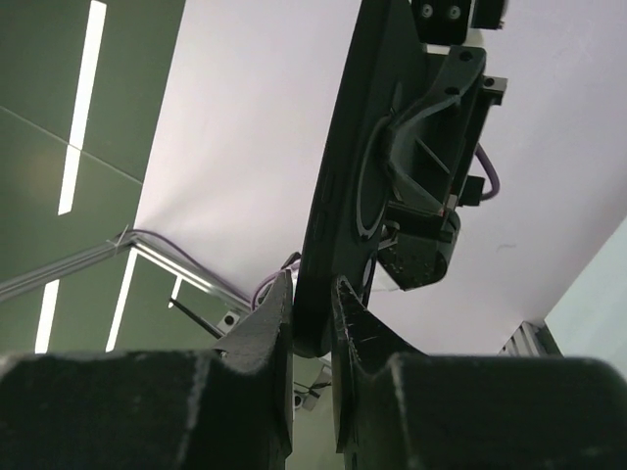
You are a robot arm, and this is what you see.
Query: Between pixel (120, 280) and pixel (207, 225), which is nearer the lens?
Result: Pixel (207, 225)
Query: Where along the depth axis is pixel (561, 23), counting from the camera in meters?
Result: About 0.616m
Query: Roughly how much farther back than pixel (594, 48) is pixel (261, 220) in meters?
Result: About 0.277m
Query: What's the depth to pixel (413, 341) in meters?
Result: About 0.871m
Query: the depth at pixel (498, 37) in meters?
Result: About 0.646m
